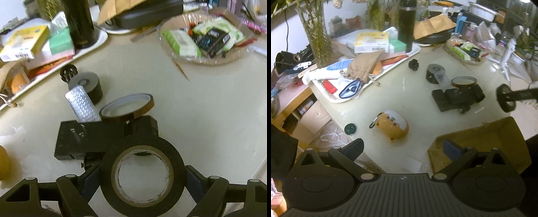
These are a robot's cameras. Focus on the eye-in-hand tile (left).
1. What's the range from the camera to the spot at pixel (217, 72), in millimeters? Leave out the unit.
356
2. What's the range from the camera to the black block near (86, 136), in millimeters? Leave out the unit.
260
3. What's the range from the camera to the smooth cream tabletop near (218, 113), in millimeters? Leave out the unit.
293
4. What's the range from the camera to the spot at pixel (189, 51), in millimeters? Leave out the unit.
368
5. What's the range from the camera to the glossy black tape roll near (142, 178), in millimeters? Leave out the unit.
242
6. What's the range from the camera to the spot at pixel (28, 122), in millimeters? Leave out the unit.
335
